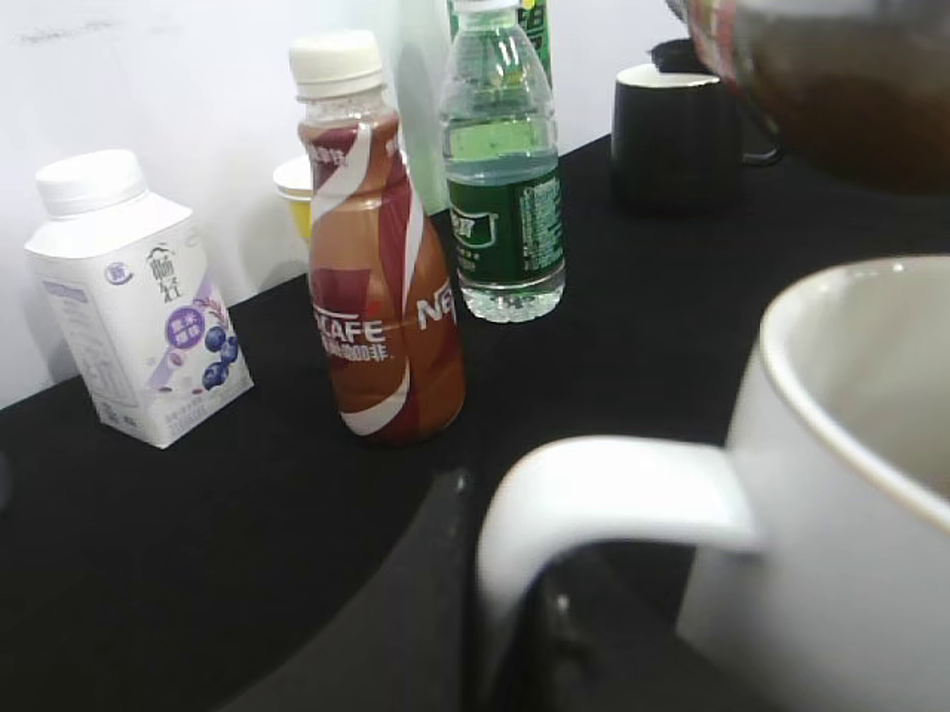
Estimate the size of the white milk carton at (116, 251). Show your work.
True span ~ 12.6 cm
Edges: (74, 158), (195, 426)
Span in pixels = sqrt((195 - 74)**2 + (426 - 158)**2) = 294 px
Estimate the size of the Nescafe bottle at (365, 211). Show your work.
True span ~ 15.6 cm
Edges: (332, 34), (408, 440)
Span in pixels = sqrt((408 - 332)**2 + (440 - 34)**2) = 413 px
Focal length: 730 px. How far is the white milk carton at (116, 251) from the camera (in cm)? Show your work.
Distance from the camera = focal length * true span / span in pixels = 730 * 12.6 / 294 = 31.3 cm
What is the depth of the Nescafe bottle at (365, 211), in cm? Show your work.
Distance from the camera = focal length * true span / span in pixels = 730 * 15.6 / 413 = 27.6 cm
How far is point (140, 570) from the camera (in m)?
0.261
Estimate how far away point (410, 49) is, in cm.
51.3
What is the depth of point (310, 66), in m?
0.254
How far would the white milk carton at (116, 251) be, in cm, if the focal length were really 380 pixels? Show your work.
Distance from the camera = focal length * true span / span in pixels = 380 * 12.6 / 294 = 16.3 cm
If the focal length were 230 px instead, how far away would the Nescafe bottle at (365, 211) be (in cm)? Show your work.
Distance from the camera = focal length * true span / span in pixels = 230 * 15.6 / 413 = 8.7 cm
